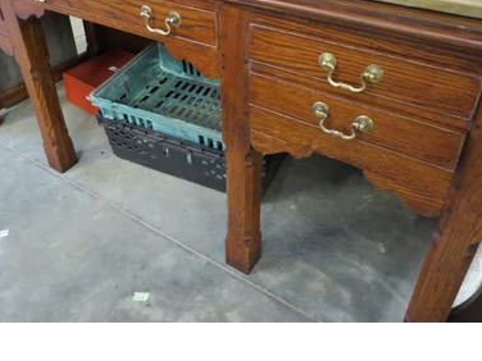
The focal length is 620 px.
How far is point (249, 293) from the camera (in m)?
1.454
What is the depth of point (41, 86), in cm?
168.7
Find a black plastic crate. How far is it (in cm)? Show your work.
Position in the image: (177, 155)
Endpoints: (99, 124), (271, 179)
Apparent size = √((271 - 99)² + (179 - 124)²) = 181 px
Real size ≈ 51.2 cm
Depth = focal length · real size / apparent size = 620 · 51.2 / 181 = 175.4 cm
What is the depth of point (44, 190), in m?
1.773
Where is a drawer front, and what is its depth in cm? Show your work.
Position in the image: (357, 64)
Endpoints: (251, 44), (477, 100)
Apparent size = √((477 - 251)² + (100 - 44)²) = 233 px
Real size ≈ 39.5 cm
Depth = focal length · real size / apparent size = 620 · 39.5 / 233 = 105.1 cm
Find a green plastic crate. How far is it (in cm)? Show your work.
Position in the image: (164, 97)
Endpoints: (108, 80), (221, 119)
Apparent size = √((221 - 108)² + (119 - 80)²) = 120 px
Real size ≈ 37.1 cm
Depth = focal length · real size / apparent size = 620 · 37.1 / 120 = 191.7 cm
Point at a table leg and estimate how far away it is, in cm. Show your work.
Position in the image: (240, 144)
Endpoints: (232, 8), (248, 272)
Apparent size = √((248 - 232)² + (272 - 8)²) = 264 px
Real size ≈ 56.9 cm
Depth = focal length · real size / apparent size = 620 · 56.9 / 264 = 133.6 cm
